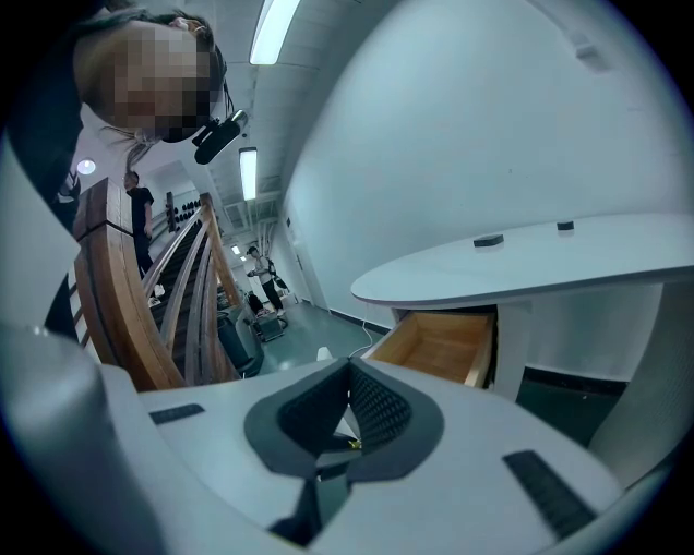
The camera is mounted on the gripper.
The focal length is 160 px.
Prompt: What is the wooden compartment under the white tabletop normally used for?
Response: It is a drawer, normally used for storing small items.

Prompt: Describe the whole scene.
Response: This is a wide fisheye view of an indoor room with pale walls, a grey-green floor and long ceiling lights. A white table with an open wooden drawer stands on the right, and a wooden railing runs along the left. A person with a blurred face leans in at the upper left, other people stand further back, and the dark gripper jaws are in the foreground.

Prompt: Depth-wise, the spot at pixel <478, 181> or the open drawer seen at <440, 342>: which comes first? Return JSON.
Response: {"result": "open drawer seen at <440, 342>"}

Prompt: Guess how far the spot at pixel <371, 322> is from the lens. Measure in centimetres. Return JSON.
Response: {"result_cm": 174.4}

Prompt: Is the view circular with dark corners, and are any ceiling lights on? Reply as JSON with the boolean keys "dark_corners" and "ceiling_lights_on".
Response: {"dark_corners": true, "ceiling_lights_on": true}

Prompt: How far from the open drawer seen at <440, 342> is the spot at pixel <415, 159> in centimetres? Return JSON.
Response: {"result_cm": 86.0}

